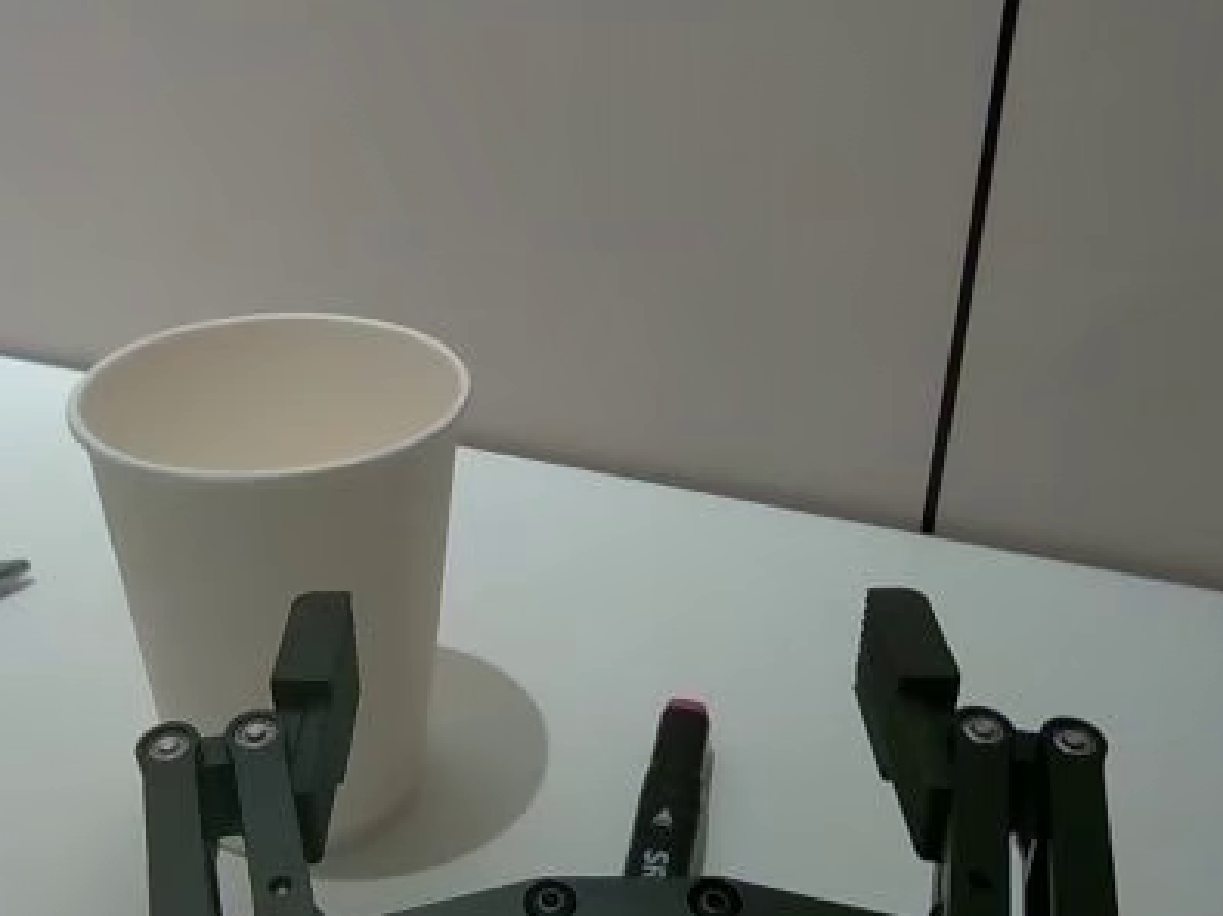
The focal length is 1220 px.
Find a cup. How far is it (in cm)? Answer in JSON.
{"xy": [274, 447], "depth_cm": 31.8}
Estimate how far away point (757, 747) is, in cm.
33.3
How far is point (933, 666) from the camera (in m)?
0.159
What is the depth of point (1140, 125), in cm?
36.5
